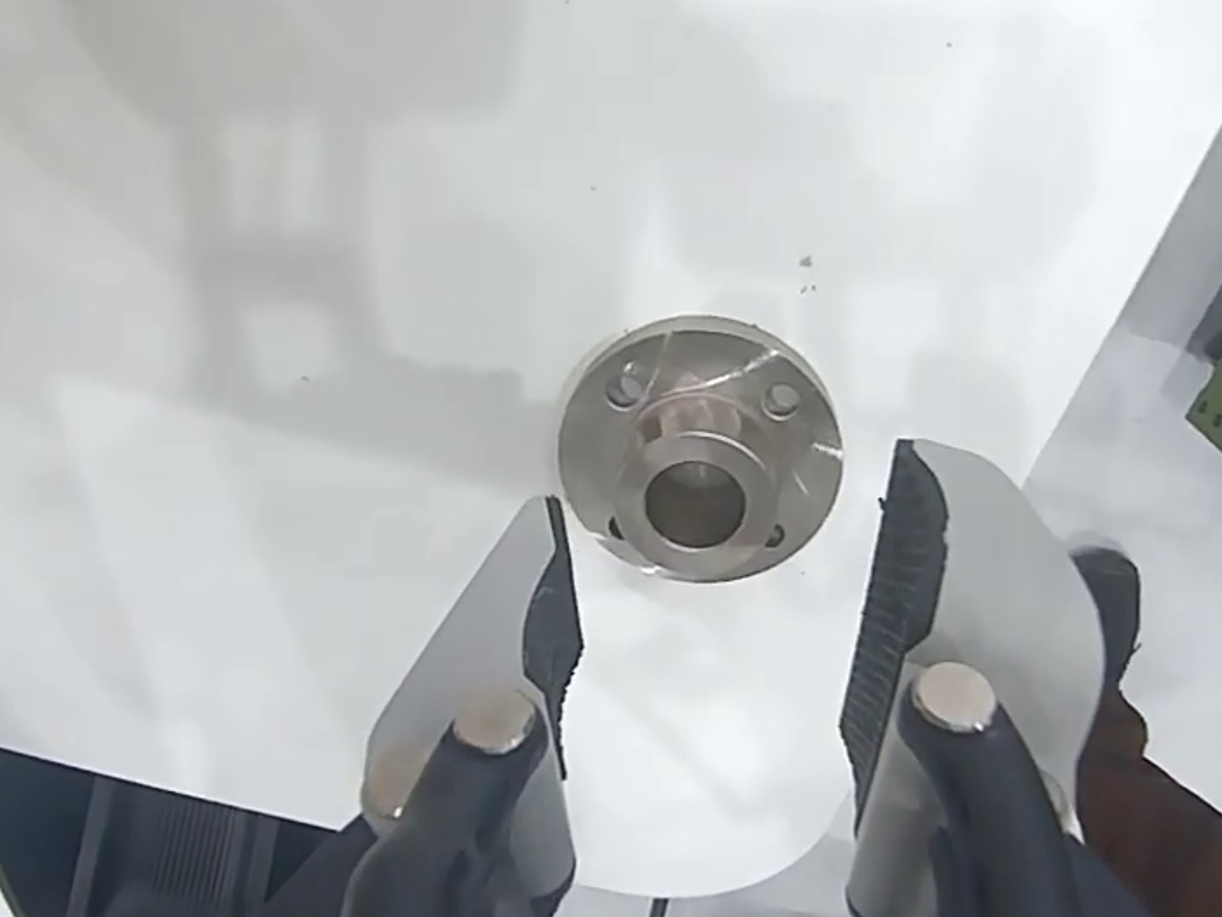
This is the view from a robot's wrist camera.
**Tell me if the metal flange would slide into a 9.3 centimeters opening without touching the sides. Write 1 for yes and 0 for no.**
1

**Depth reading at the metal flange?**
15.1 centimeters.

